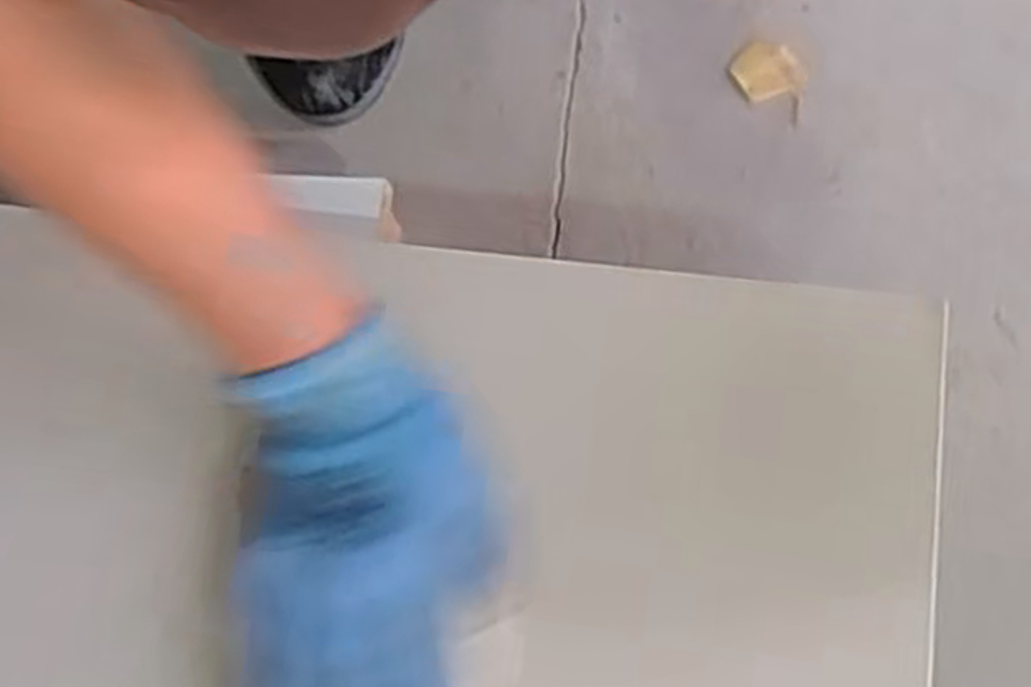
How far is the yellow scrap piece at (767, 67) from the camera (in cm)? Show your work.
Edge pixels: (727, 71), (805, 71)
Actual size ≈ 4.5 cm
Size in pixels = 805 - 727 = 78 px
Focal length ≈ 1190 px
Depth = focal length · actual size / size in pixels = 1190 · 4.5 / 78 = 68.7 cm
